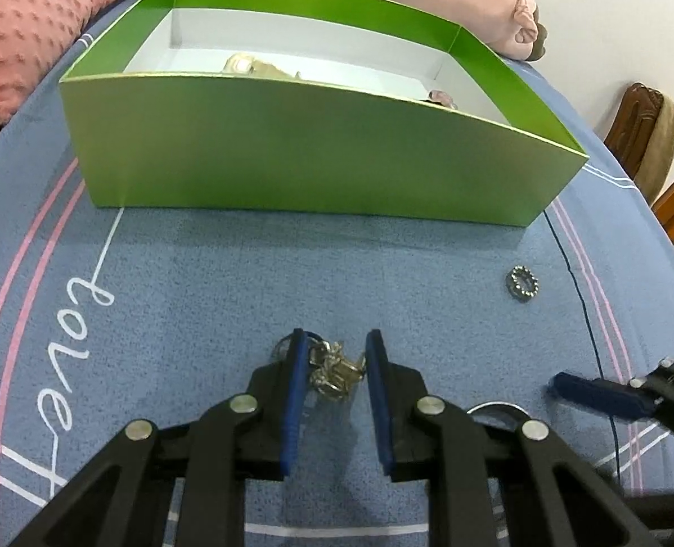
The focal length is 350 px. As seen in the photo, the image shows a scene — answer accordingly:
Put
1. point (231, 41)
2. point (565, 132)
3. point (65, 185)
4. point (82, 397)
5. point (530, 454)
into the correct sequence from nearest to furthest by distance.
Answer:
point (530, 454), point (82, 397), point (65, 185), point (565, 132), point (231, 41)

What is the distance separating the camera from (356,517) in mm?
105

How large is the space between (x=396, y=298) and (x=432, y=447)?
96 millimetres

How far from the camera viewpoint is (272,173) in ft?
0.477

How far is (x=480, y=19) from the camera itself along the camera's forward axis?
0.404m

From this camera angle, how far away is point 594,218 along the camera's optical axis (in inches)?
10.72

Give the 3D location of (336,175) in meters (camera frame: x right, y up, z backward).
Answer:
(0.000, 0.045, -0.153)

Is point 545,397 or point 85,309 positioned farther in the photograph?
point 545,397

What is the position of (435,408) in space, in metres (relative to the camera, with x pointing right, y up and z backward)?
(0.024, -0.033, -0.077)

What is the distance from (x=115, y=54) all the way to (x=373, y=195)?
157mm

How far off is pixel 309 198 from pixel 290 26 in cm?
19.9

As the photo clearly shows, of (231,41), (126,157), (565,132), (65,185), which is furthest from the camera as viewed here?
(231,41)

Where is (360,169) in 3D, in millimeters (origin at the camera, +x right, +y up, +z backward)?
(11, 47, -152)

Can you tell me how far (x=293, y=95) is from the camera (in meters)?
0.113

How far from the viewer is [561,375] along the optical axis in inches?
5.97

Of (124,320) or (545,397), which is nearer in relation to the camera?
(124,320)

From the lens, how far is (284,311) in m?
0.143

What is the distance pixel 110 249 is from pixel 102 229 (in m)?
0.013

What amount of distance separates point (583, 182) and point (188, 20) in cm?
43.3

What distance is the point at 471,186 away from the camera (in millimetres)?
174

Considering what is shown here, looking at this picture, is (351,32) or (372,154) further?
(351,32)

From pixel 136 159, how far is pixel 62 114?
128 mm

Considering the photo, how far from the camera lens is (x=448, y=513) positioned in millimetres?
47
